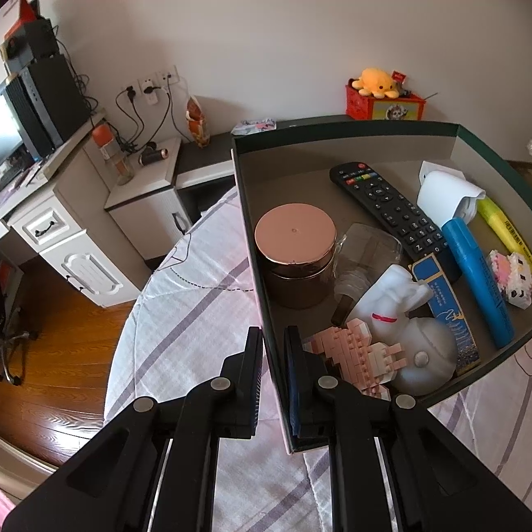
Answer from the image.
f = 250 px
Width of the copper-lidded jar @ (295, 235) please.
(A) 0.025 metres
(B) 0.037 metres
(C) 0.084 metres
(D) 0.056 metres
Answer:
B
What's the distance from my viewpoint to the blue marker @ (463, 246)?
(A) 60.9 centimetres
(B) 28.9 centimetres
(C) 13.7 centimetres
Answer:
C
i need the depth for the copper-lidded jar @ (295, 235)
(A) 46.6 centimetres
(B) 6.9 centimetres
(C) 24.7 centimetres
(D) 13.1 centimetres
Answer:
D
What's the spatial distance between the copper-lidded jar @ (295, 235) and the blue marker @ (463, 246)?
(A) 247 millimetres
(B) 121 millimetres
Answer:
B
